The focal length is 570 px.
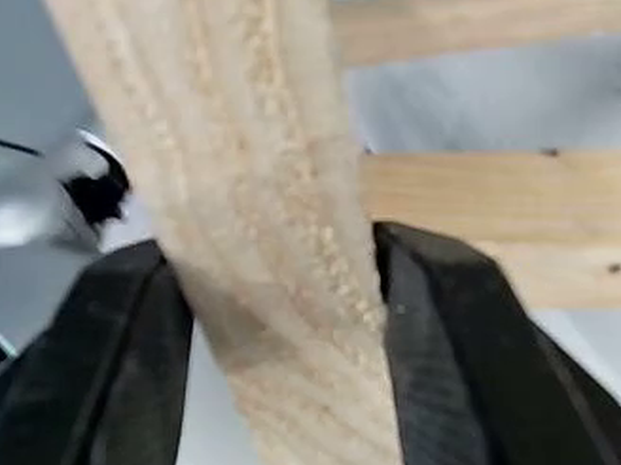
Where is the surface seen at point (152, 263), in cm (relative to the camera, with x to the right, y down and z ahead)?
(-2.2, 0.4, 7.8)

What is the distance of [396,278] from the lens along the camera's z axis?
3.30 inches

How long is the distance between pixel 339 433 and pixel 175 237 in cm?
5.4

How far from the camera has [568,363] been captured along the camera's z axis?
65 millimetres

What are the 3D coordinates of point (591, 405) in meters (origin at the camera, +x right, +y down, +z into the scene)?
(0.029, 0.018, 0.063)

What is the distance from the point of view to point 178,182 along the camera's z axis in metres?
0.076

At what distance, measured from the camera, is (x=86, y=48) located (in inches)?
2.68

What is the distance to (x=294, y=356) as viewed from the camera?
0.096 meters

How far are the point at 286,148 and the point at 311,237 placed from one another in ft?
0.046

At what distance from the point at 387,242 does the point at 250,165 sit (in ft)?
0.078

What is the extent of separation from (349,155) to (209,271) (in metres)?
0.027

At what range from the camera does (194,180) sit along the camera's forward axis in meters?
0.076

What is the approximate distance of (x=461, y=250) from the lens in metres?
0.078

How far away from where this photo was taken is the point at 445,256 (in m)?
0.077

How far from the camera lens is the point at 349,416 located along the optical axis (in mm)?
108

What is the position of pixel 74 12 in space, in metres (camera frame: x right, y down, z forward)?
(-0.028, -0.026, 0.066)
